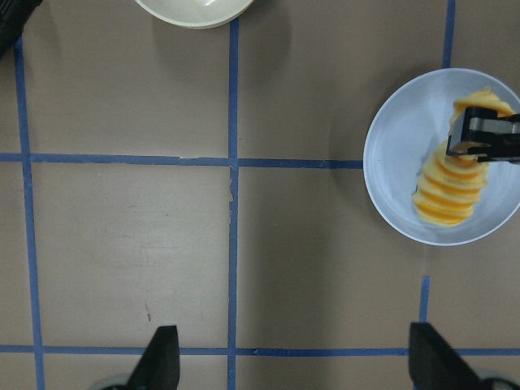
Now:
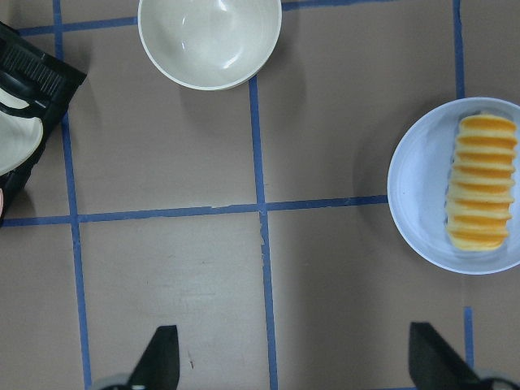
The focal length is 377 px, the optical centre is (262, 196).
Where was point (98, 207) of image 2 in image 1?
[54, 147]
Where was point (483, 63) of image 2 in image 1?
[473, 34]
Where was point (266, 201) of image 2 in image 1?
[239, 156]
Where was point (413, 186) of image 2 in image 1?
[389, 154]
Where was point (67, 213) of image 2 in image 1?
[18, 150]
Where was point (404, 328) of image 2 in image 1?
[365, 292]
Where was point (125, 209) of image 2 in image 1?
[84, 151]
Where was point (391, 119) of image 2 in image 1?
[374, 82]
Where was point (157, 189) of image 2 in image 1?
[121, 133]
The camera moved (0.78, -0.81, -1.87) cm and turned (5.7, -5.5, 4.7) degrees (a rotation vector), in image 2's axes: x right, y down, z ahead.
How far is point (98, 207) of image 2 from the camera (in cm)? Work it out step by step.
Match in image 1: (54, 147)
Lens distortion: small
Without the rotation = (54, 147) rotated by (-5.7, 5.5, -4.7) degrees = (98, 201)
Disparity in y = 201 − 207 = -6 px, too small to triangulate
Depth ≈ 47.7 cm
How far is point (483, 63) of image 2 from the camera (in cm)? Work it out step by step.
Match in image 1: (473, 34)
Lens distortion: small
Without the rotation = (473, 34) rotated by (-5.7, 5.5, -4.7) degrees = (500, 51)
Disparity in x = 500 − 483 = 17 px
Pixels from centre = 500 − 262 = 238 px
Depth = (focal length × move right − pixels from centre × move ahead) ÷ disparity = (377 × 0.78 − 238 × (-1.87)) ÷ 17 = (294.06 − (-445.06)) ÷ 17 = 739.12 ÷ 17 = 43.5 cm
